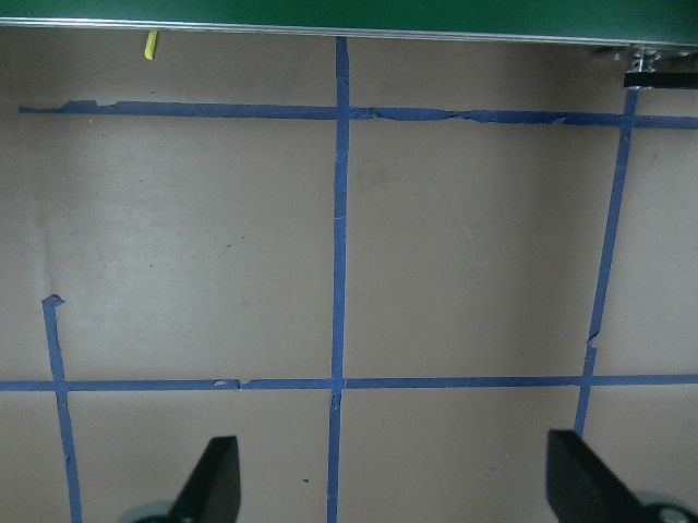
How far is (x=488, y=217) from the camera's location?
0.435 meters

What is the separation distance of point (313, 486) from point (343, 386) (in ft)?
0.368

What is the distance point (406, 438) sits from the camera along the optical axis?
1.596ft

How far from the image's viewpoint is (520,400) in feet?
1.589

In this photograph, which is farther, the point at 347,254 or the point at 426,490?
the point at 426,490

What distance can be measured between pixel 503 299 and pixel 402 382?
120 millimetres

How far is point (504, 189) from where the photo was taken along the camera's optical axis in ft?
1.410

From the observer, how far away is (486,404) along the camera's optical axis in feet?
1.584

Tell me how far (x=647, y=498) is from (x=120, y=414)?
536mm

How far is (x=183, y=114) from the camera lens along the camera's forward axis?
396mm

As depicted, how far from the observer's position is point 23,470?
0.468 m

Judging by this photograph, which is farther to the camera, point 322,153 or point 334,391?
point 334,391

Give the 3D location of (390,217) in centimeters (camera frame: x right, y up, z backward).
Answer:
(3.2, 3.7, -42.9)

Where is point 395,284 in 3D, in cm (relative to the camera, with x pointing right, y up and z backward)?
(3.7, -2.1, -44.5)

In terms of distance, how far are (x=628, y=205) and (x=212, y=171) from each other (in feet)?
1.174

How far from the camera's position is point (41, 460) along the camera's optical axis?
46.6 centimetres

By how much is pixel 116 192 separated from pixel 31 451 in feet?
0.856

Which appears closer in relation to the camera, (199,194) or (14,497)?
(199,194)

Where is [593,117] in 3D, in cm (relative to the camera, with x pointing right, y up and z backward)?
(20.0, 12.0, -41.9)

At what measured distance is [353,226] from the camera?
1.407ft

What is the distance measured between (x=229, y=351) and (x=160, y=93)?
0.732 feet
